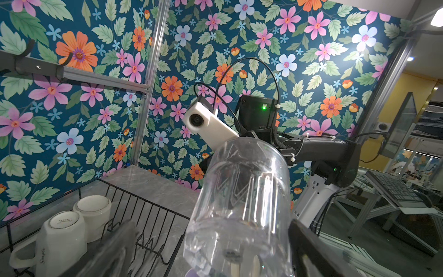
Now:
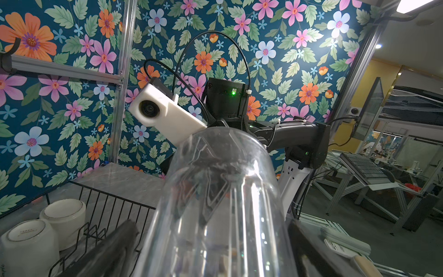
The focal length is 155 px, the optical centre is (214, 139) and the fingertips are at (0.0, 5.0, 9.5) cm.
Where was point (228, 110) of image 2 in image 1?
[259, 122]
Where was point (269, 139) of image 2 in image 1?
[297, 149]
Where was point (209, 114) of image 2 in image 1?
[241, 125]
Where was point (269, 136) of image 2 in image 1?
[297, 146]
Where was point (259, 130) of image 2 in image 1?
[287, 140]
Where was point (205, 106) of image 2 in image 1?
[238, 119]
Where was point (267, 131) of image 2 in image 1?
[296, 142]
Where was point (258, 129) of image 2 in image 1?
[286, 139]
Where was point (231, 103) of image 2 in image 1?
[261, 117]
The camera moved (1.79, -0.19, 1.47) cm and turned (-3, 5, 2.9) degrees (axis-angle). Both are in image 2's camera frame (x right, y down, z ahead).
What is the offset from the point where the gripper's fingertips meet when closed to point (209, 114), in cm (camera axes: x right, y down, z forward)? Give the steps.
Same point in image 1: (241, 125)
Lens distortion: small, but non-square pixels can throw off triangulation
Depth by eye: about 24.9 cm
Right of the camera: about -0.8 cm
Down from the camera: about -3.8 cm
From the fingertips = (right, down, depth) - fingertips = (-0.8, -3.8, 24.9) - (0.0, 5.0, 9.5) = (-0.8, -8.8, 15.4) cm
Between the fingers? no
